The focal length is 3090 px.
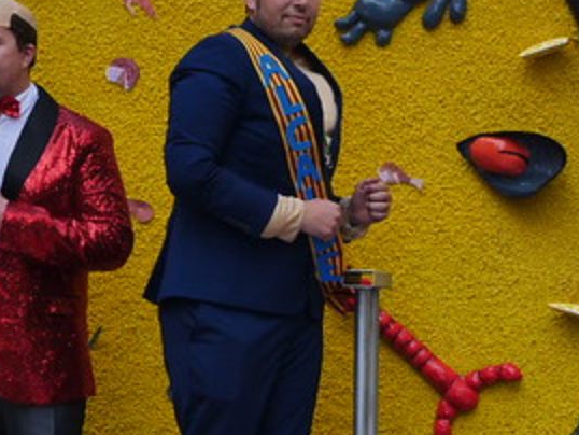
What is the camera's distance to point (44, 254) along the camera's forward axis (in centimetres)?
651

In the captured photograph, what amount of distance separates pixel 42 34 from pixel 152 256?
58cm

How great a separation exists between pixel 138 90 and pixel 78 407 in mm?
870

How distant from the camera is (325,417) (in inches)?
271

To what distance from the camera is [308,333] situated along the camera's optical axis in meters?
6.49

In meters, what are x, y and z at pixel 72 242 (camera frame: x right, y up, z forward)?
(-0.46, -0.05, 6.51)

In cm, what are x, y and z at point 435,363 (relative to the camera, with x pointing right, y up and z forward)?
(33, -33, 693)

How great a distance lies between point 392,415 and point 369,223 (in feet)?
2.23

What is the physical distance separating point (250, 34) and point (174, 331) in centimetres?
65

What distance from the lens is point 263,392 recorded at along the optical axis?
21.0 ft

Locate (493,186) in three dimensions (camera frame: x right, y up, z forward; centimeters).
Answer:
(46, 7, 695)

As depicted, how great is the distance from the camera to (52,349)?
659 centimetres

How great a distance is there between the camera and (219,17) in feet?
23.3

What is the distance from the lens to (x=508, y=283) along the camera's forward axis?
697cm

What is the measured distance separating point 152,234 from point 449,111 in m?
0.74

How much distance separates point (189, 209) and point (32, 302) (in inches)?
16.2

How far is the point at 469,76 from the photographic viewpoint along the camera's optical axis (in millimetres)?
7010

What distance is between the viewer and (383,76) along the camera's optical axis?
7.04 m
